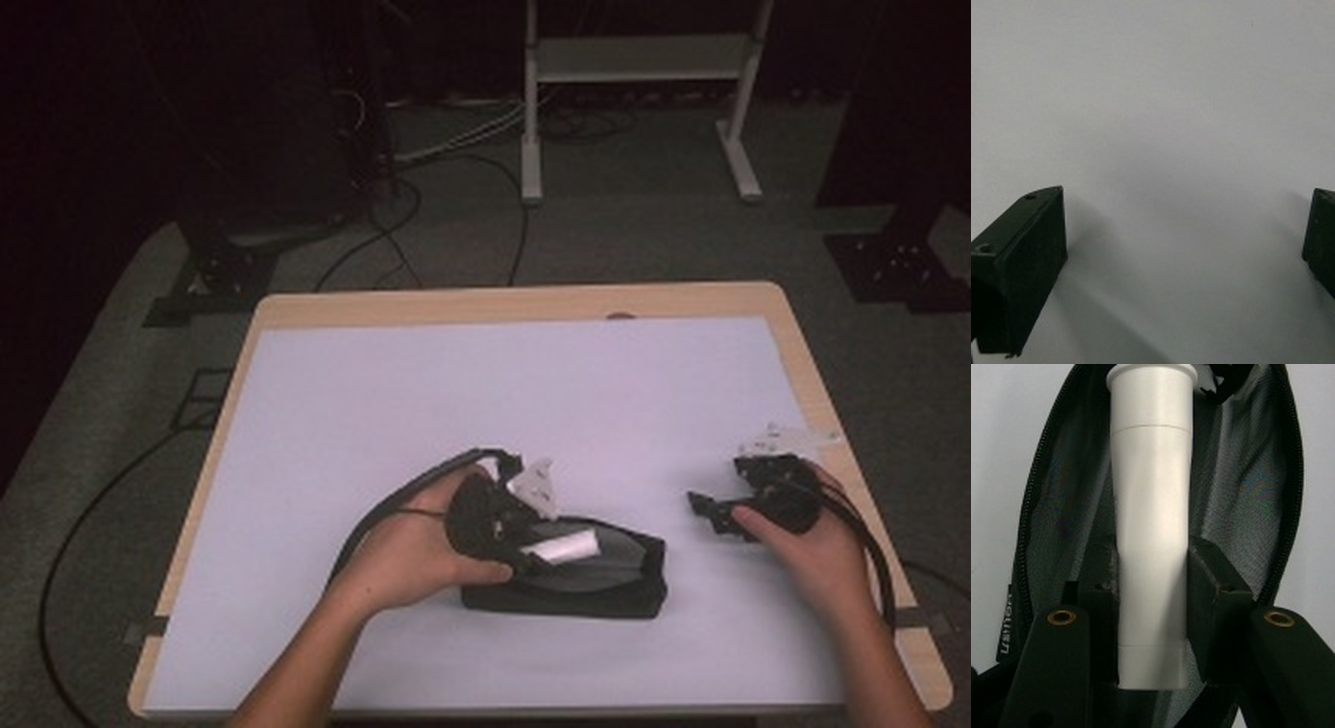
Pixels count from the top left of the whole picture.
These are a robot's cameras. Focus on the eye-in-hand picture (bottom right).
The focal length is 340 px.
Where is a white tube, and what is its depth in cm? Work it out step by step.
Position in the image: (1149, 510)
Edge pixels: (1117, 522), (1187, 522)
Apparent size = 1187 - 1117 = 70 px
Actual size: about 2.1 cm
Depth = focal length * actual size / apparent size = 340 * 2.1 / 70 = 10.2 cm
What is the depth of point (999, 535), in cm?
18.0
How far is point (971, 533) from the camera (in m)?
0.181
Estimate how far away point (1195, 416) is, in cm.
19.6
